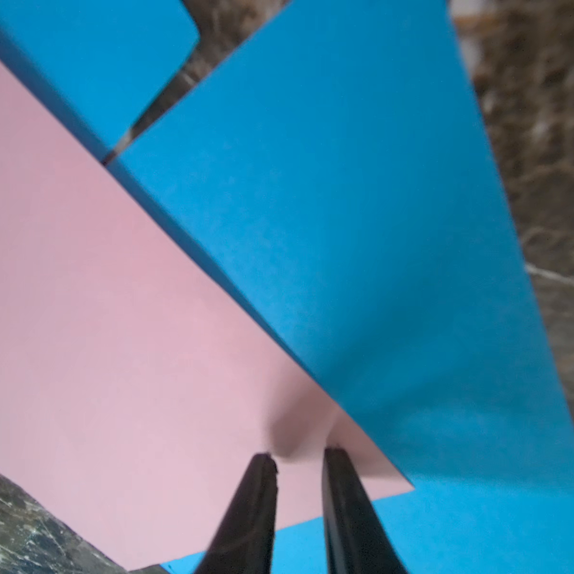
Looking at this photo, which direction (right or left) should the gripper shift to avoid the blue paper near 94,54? right
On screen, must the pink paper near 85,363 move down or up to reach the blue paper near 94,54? up
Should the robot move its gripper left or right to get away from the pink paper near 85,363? right
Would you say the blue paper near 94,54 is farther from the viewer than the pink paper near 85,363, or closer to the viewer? closer
